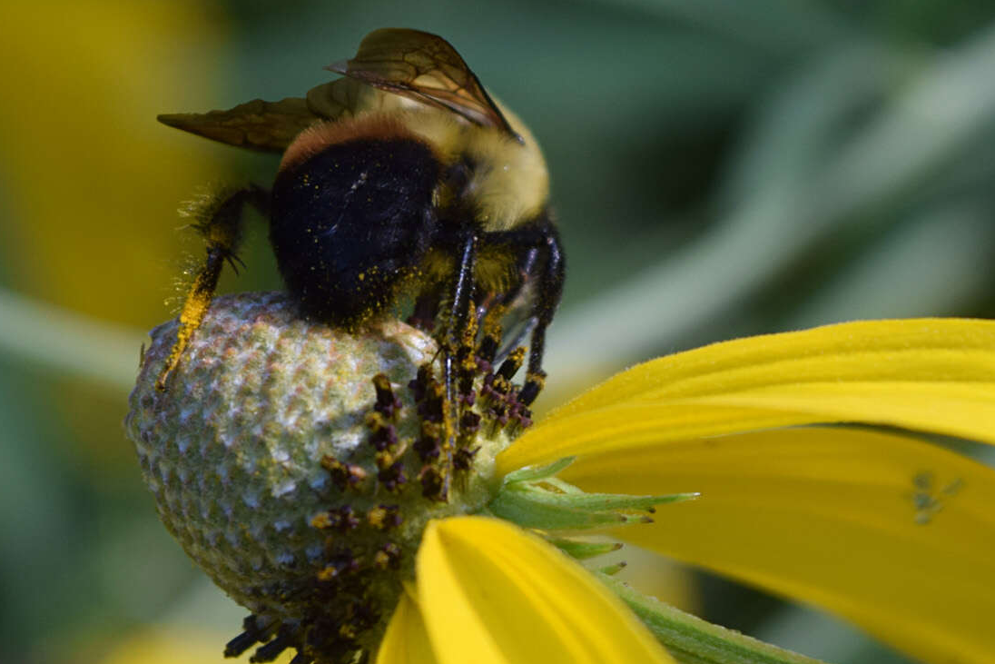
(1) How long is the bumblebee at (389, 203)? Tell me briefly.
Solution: 17 millimetres or so.
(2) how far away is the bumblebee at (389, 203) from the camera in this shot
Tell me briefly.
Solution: It's about 128 millimetres away.
